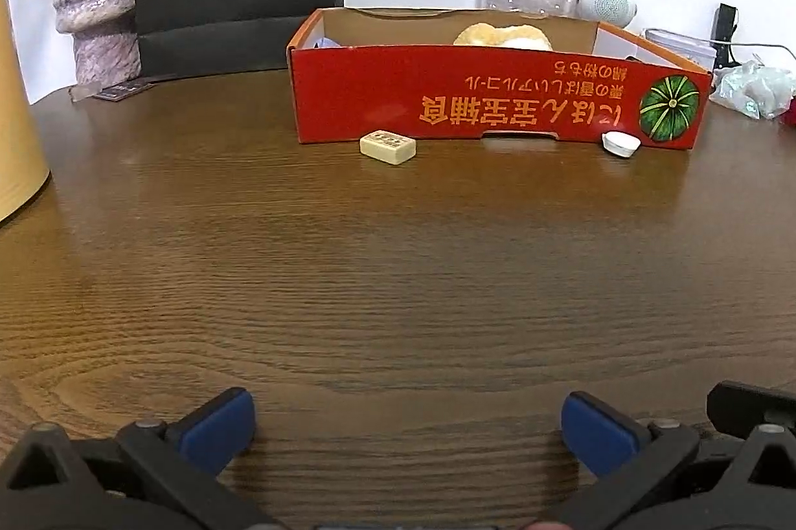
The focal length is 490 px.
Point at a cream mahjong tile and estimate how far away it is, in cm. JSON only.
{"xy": [388, 146], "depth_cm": 30.1}
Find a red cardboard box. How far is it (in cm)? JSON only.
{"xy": [497, 107], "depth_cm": 32.6}
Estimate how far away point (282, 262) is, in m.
0.23
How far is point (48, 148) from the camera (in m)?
0.37
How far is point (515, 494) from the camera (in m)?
0.14
